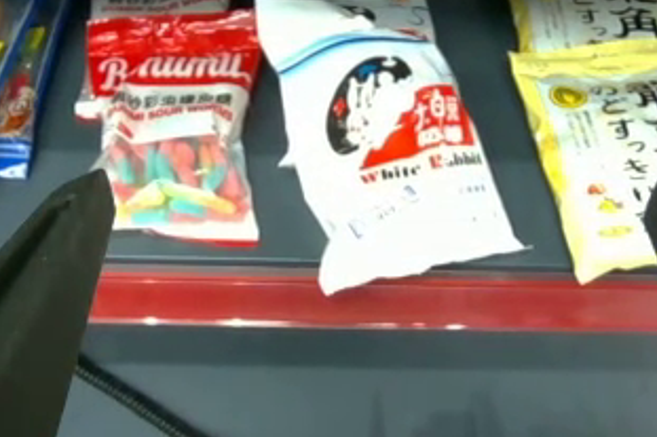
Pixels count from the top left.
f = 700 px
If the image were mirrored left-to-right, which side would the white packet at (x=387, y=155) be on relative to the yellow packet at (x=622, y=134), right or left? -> right
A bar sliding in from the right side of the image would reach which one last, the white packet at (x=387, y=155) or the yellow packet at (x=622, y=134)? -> the white packet
